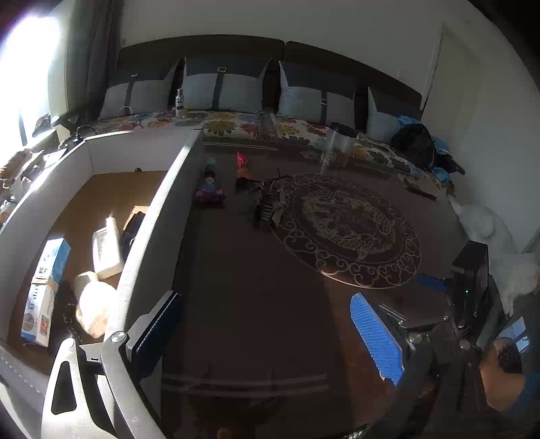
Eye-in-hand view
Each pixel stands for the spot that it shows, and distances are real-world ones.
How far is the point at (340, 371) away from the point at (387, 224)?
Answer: The distance is about 336 mm.
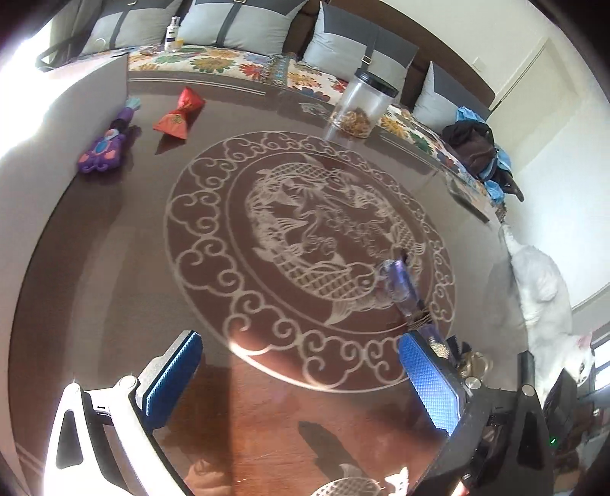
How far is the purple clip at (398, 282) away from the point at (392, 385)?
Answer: The distance is about 102 mm.
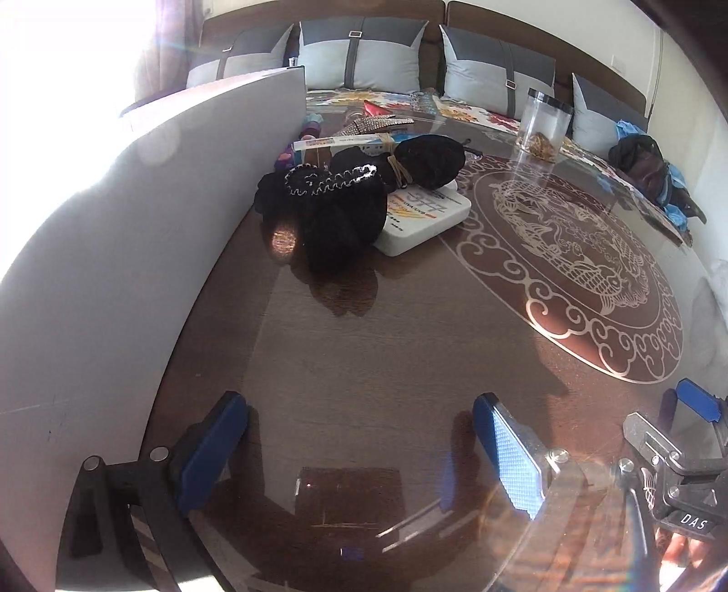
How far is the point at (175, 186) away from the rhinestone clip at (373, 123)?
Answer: The distance is about 173 mm.
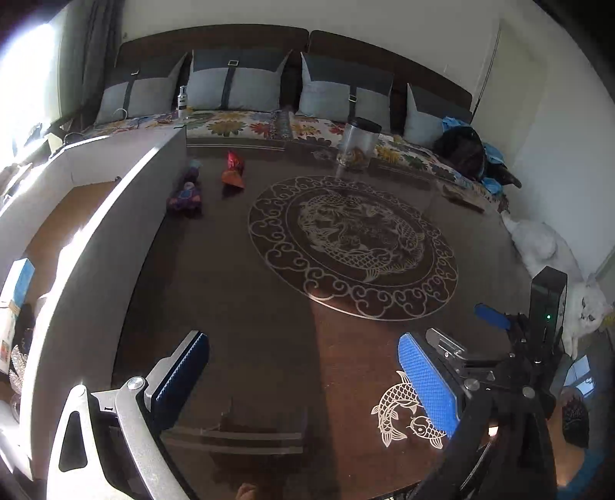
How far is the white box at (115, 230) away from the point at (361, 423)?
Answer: The distance is about 292 mm.
